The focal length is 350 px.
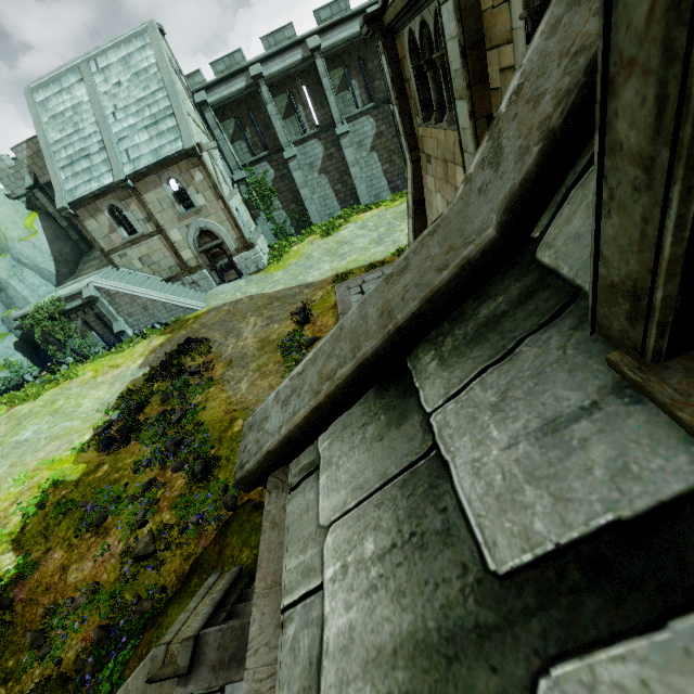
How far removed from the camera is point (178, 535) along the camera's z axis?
8453 millimetres

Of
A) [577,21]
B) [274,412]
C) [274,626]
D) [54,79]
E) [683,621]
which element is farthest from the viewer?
[54,79]

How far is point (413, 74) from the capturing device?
26.3 ft

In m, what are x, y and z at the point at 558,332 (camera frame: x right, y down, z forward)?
(0.76, -0.05, 1.24)

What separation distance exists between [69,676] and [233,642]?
467 centimetres

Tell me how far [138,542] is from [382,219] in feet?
62.9

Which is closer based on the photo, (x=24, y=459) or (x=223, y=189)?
(x=24, y=459)

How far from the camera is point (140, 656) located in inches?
252

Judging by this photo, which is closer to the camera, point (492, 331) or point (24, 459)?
point (492, 331)

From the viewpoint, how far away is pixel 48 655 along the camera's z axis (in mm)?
7195

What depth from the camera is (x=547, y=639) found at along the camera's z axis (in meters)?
0.84

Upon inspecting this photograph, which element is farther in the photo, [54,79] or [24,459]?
[54,79]

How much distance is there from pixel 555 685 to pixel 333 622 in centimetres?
84

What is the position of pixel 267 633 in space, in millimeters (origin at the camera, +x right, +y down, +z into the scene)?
(-365, 1313, 1589)

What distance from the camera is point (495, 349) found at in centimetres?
144

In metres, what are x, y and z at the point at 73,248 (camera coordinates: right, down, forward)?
(-19.39, -6.95, 24.58)

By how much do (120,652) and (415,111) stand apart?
13617 mm

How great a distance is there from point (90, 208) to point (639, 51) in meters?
25.6

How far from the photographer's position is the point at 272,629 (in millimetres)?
1595

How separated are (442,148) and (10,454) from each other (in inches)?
738

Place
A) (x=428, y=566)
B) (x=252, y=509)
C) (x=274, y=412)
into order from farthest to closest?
(x=252, y=509), (x=274, y=412), (x=428, y=566)

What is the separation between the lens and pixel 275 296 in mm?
18344

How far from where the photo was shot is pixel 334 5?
22.0m
